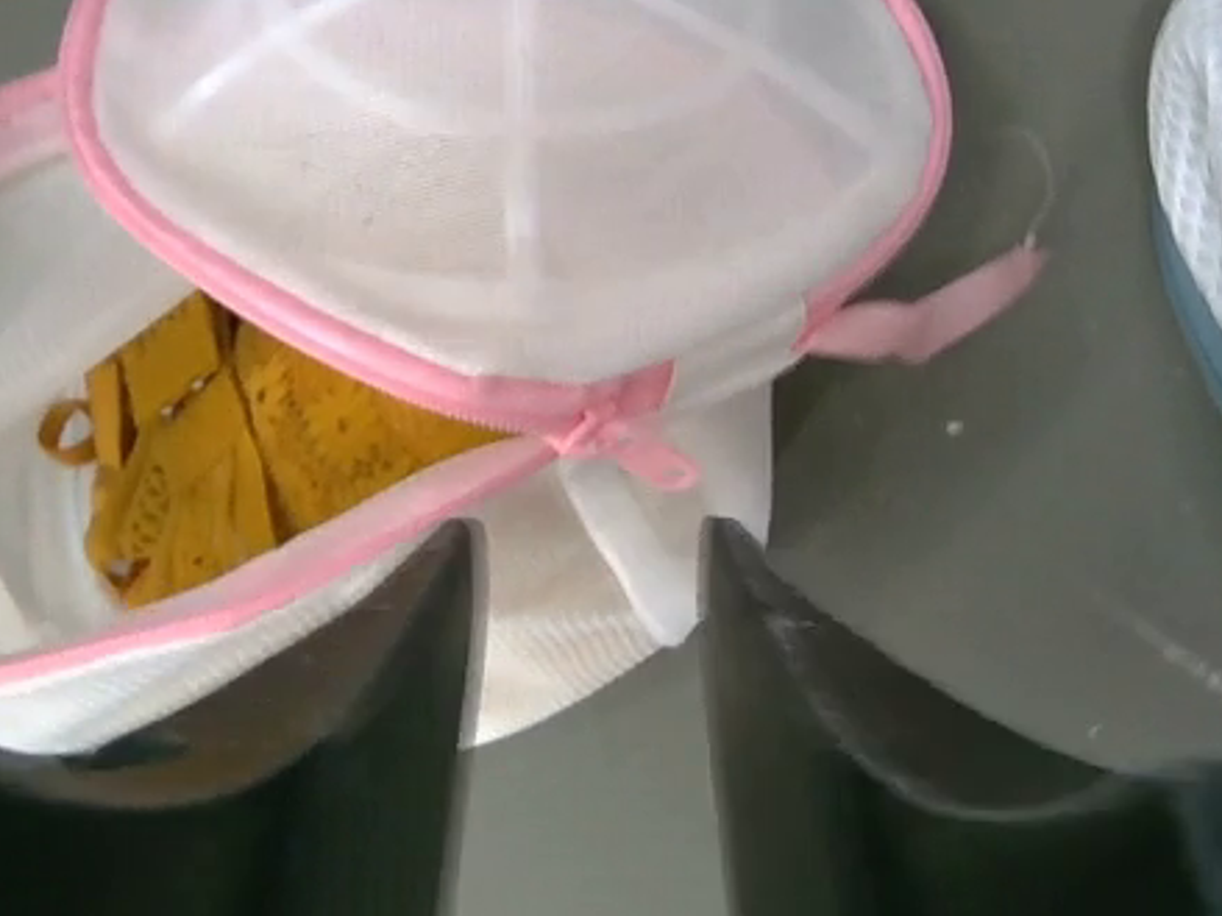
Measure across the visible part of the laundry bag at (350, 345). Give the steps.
True size ≈ 15.3 cm
Opposite edges: (68, 30), (635, 662)
Apparent size = √((635 - 68)² + (662 - 30)²) = 849 px
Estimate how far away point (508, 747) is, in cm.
27.6
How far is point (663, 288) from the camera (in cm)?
16.2
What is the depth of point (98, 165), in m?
0.168
